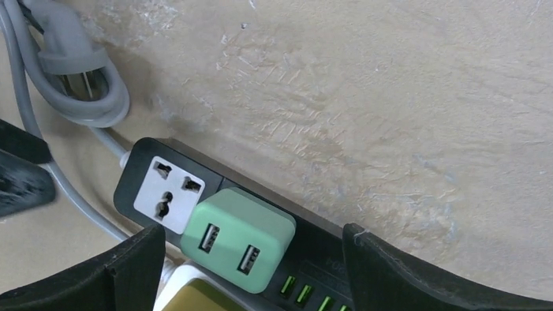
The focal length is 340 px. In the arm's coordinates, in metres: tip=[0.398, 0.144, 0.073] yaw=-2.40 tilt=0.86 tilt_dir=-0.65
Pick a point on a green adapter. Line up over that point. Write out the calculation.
Green adapter: at (240, 230)
Spot straight below the gripper: (253, 230)
Gap right in the image ≈ -0.001 m
Gap up in the image ≈ 0.002 m
Image right, in the arm's axes = (cos(yaw), sin(yaw)) = (cos(-2.40), sin(-2.40)) = (-0.737, -0.675)
Image up, in the arm's axes = (-sin(yaw), cos(yaw)) = (0.675, -0.737)
Move = gap right × image right + gap up × image up = -0.001 × (-0.737, -0.675) + 0.002 × (0.675, -0.737) = (0.002, -0.001) m
Goal = tip + move = (0.398, 0.144) + (0.002, -0.001) = (0.400, 0.143) m
Distance to move = √(0.002² + (-0.001)²) = 0.002 m
Lined up before the move (within 0.02 m)? 0.002 < 0.02, so yes
